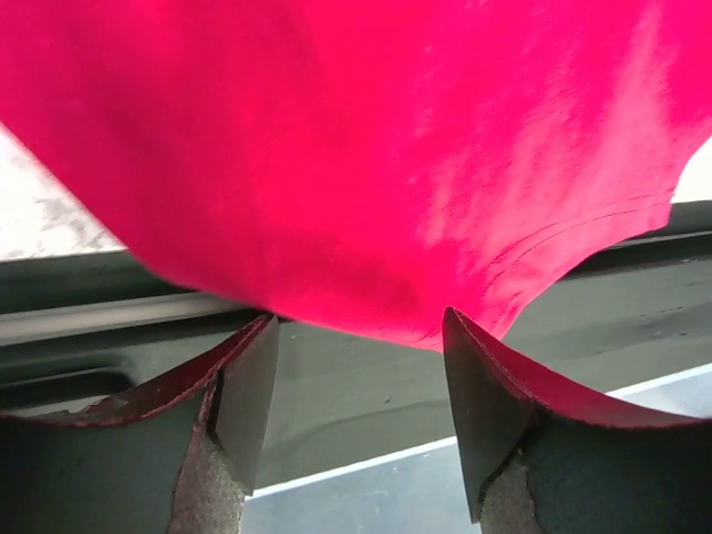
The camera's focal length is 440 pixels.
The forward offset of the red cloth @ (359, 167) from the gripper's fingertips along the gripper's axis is 0.02 metres.
